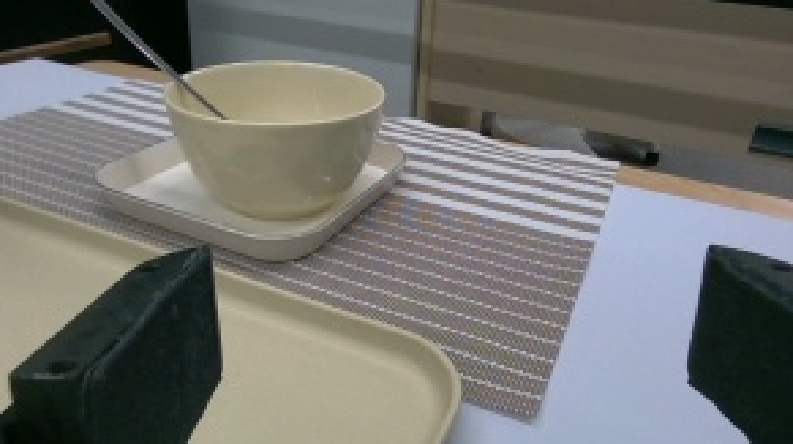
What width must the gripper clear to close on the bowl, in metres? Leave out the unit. 0.101
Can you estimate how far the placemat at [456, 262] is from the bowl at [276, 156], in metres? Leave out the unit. 0.107
